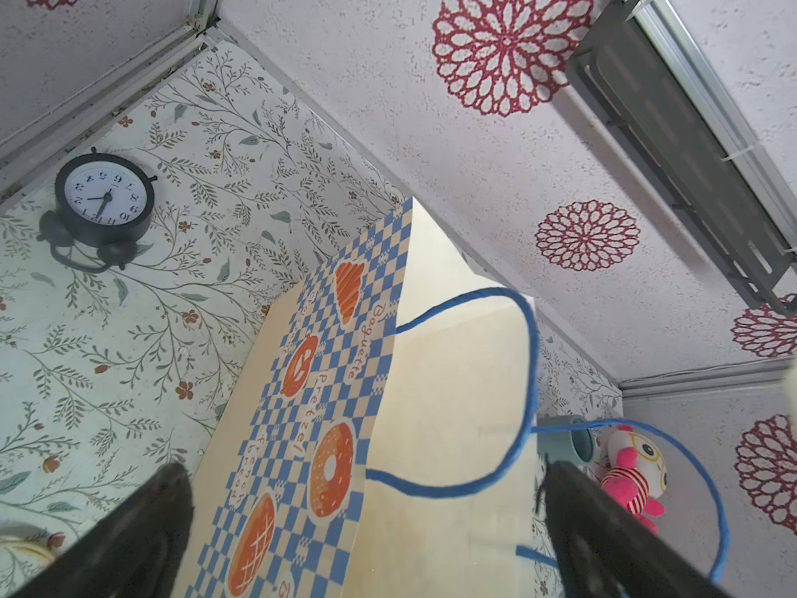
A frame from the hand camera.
Query: The black alarm clock located at (102, 213) stays where it is. Does the paper bag located at (353, 398) need to be moved left or right to reach it?
Result: Left
Query: To get to the black alarm clock located at (102, 213), which way along the depth axis does the paper bag located at (353, 398) move, closer to the camera or farther from it?
Result: Farther
Query: Toward the black alarm clock located at (102, 213), does the paper bag located at (353, 398) need to move up or down in the image?
Result: Up
